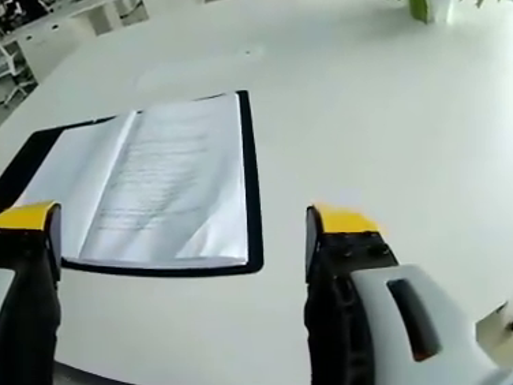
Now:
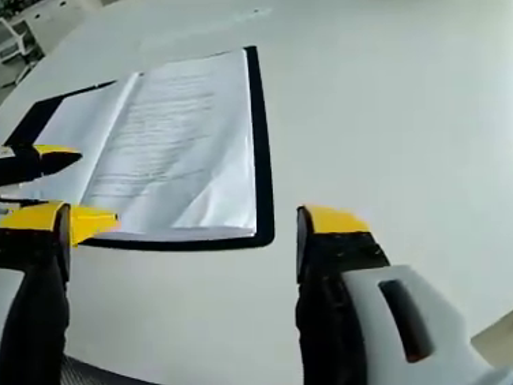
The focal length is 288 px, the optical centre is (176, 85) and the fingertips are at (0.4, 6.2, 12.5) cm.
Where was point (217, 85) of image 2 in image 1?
[212, 128]
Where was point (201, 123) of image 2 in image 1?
[198, 164]
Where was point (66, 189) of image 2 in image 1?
[72, 222]
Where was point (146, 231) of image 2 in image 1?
[151, 260]
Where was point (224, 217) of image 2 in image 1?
[220, 248]
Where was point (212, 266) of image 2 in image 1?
[211, 290]
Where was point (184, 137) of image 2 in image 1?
[183, 176]
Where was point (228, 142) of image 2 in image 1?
[223, 182]
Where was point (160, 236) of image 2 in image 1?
[164, 265]
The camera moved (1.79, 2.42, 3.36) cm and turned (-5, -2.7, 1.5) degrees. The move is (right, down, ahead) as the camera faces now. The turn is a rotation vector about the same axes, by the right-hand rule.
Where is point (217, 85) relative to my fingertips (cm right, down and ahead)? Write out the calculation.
In image 1: (212, 128)
Lens distortion: small
With the camera's turn undone = (212, 128) rotated by (5, 2.7, -1.5) degrees = (226, 102)
Shift in y = 102 - 85 = 17 px
Pixels from centre = 102 - 85 = 17 px
Depth = (focal length * move down - pixels from centre * move ahead) / shift = (288 * 2.42 - 17 * 3.36) / 17 = (696.96 - 57.12) / 17 = 639.84 / 17 = 37.6 cm
Right of the camera = (x - centre x) * depth / focal length = (217 - 176) * 37.6 / 288 = 5.4 cm
Down from the camera = (y - centre y) * depth / focal length = (85 - 85) * 37.6 / 288 = 0.0 cm
From the fingertips = (right, down, depth) - fingertips = (5.4, 0.0, 37.6) - (0.4, 6.2, 12.5) = (5.0, -6.2, 25.1) cm
Between the fingers? no
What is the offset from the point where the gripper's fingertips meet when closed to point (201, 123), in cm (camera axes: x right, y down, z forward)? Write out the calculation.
In image 1: (198, 164)
Lens distortion: too large to triangulate
Estimated depth ~ 32.7 cm
Right of the camera = (x - centre x) * depth / focal length = (201 - 176) * 32.7 / 288 = 2.8 cm
Down from the camera = (y - centre y) * depth / focal length = (123 - 85) * 32.7 / 288 = 4.3 cm
From the fingertips = (right, down, depth) - fingertips = (2.8, 4.3, 32.7) - (0.4, 6.2, 12.5) = (2.4, -1.9, 20.2) cm
Between the fingers? no
